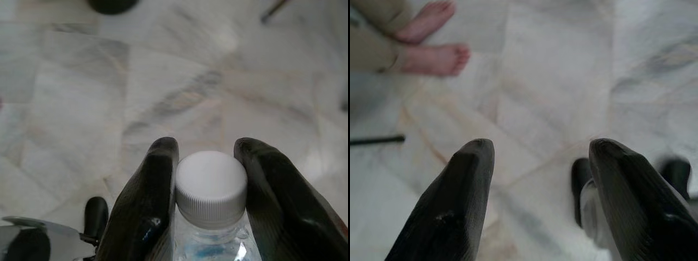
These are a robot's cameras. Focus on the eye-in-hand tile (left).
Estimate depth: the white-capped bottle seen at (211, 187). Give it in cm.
7.5 cm.
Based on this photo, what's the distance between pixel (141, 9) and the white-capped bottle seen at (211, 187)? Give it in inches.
Around 36.5 in, point to point.
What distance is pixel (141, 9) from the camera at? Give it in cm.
85.8 cm from the camera.
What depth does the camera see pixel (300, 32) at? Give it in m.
The camera is 0.861 m from pixel (300, 32).
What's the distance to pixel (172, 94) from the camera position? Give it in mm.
Estimated at 770 mm.
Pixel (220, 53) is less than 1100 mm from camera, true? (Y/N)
Y
